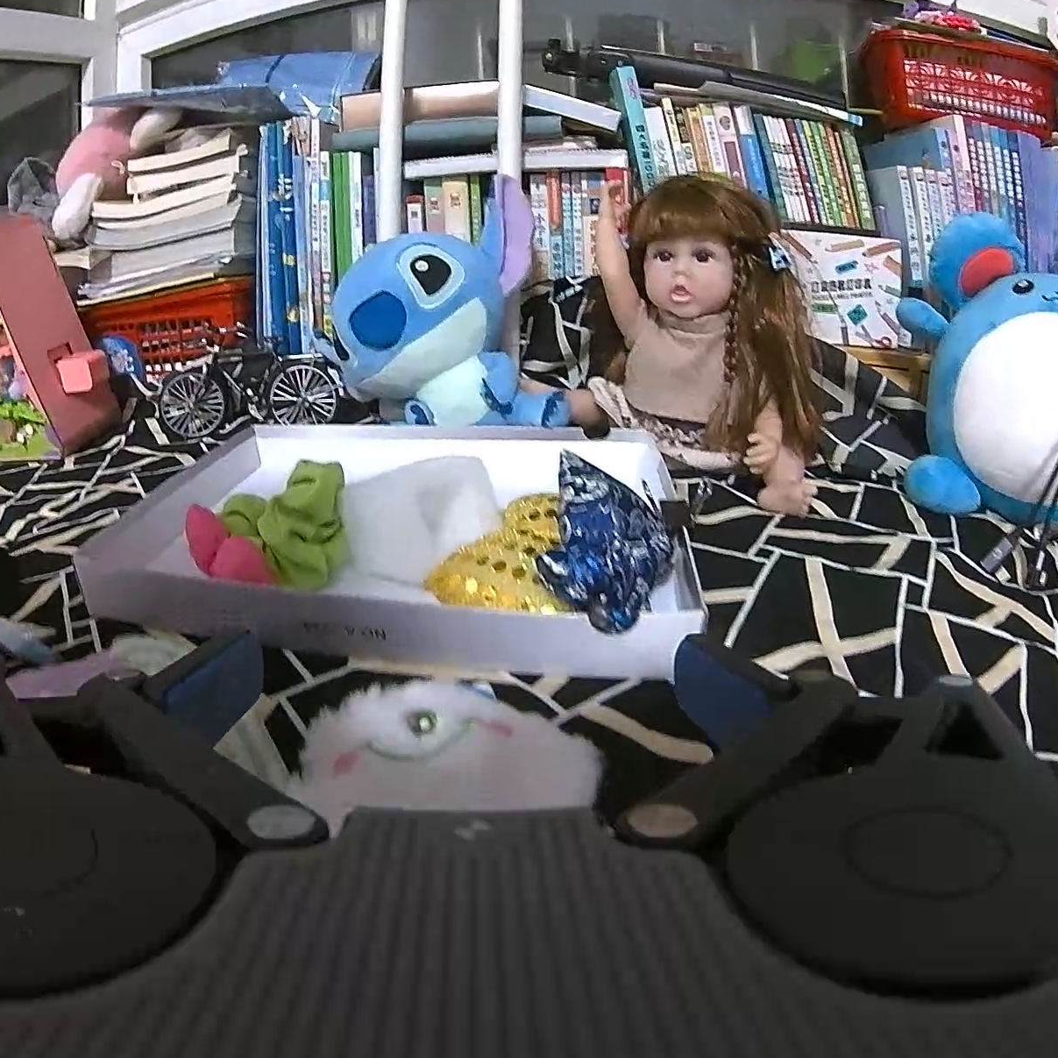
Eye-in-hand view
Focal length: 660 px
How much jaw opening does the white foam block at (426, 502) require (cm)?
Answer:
About 8.0 centimetres.
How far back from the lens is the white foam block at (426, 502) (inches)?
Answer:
Approximately 12.7 inches.
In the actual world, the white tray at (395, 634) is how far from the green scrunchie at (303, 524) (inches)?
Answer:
Roughly 3.1 inches in a straight line.
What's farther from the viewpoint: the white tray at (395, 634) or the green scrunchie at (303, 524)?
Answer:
The green scrunchie is further away.
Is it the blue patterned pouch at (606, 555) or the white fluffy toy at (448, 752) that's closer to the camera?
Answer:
It looks like the white fluffy toy is nearer.
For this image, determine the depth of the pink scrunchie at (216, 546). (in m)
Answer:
The pink scrunchie at (216, 546) sits about 0.300 metres away.
